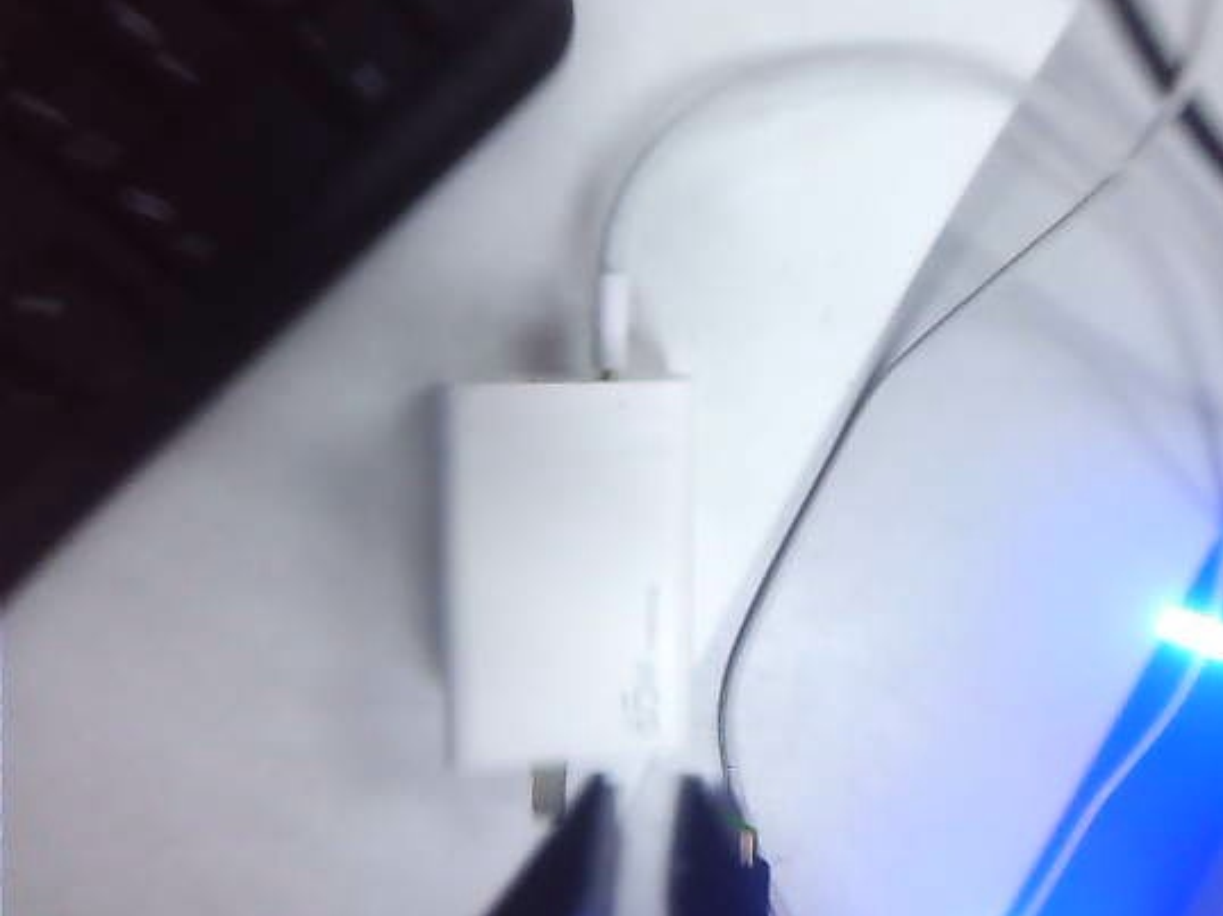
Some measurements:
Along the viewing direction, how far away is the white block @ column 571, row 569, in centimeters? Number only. 17.8
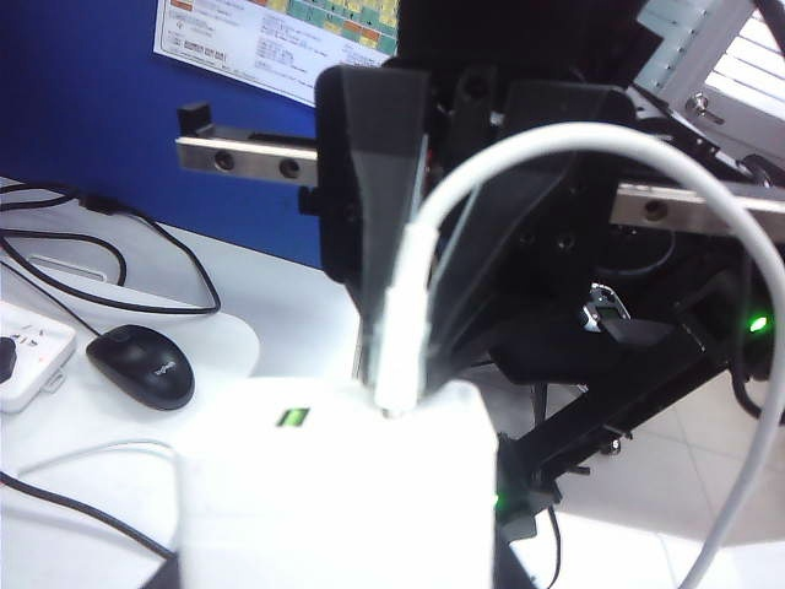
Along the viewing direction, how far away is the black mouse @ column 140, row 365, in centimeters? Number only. 51.7
